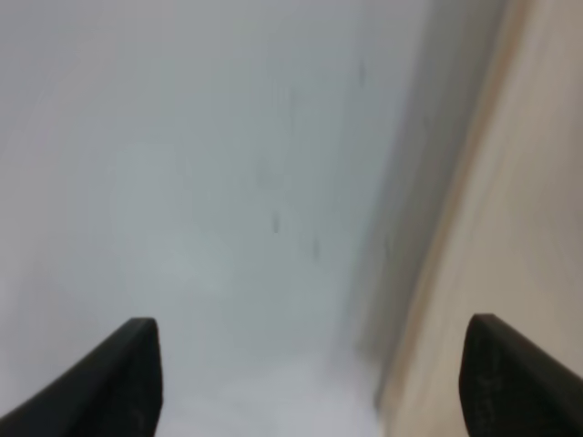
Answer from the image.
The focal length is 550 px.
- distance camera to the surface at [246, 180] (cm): 26
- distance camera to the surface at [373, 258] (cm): 27
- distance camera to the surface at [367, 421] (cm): 31
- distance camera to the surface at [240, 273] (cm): 28
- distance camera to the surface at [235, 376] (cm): 30
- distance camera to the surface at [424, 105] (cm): 25
